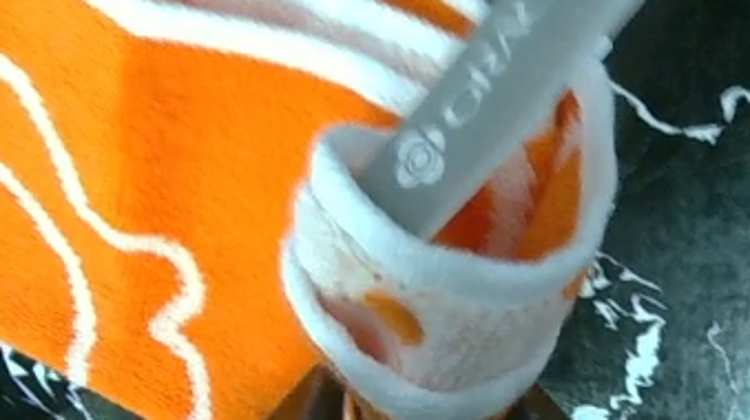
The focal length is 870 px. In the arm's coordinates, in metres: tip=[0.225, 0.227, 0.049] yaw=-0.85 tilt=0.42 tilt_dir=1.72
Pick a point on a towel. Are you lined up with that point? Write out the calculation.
Towel: at (76, 65)
Going straight down, the gripper lands at: (416, 387)
Offset right in the image ≈ -0.075 m
Offset up in the image ≈ 0.041 m
Image right, in the arm's axes = (cos(yaw), sin(yaw)) = (cos(-0.85), sin(-0.85)) = (0.660, -0.751)
Image up, in the arm's axes = (-sin(yaw), cos(yaw)) = (0.751, 0.660)
Move = offset right × image right + offset up × image up = -0.075 × (0.660, -0.751) + 0.041 × (0.751, 0.660) = (-0.019, 0.083) m
New position = tip + move = (0.225, 0.227) + (-0.019, 0.083) = (0.206, 0.310) m
Length of the move = √((-0.019)² + 0.083²) = 0.085 m
Lined up (within 0.02 m)? 0.085 ≥ 0.02, so no
